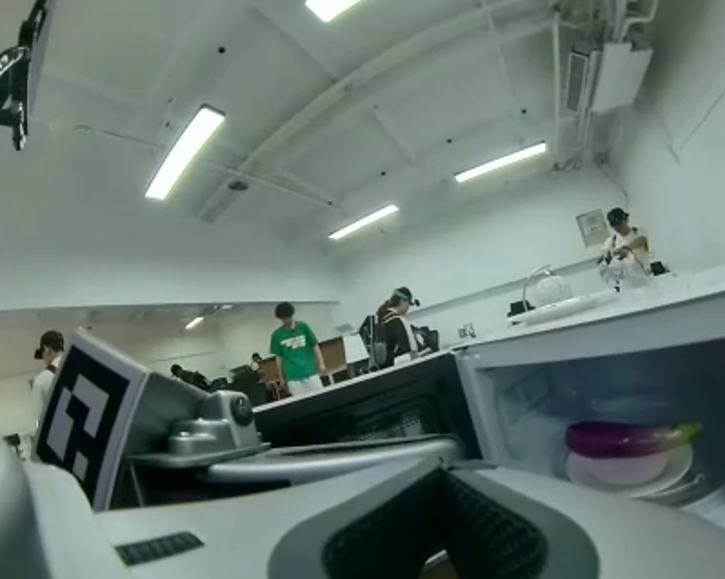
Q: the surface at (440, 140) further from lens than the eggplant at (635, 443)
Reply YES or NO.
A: YES
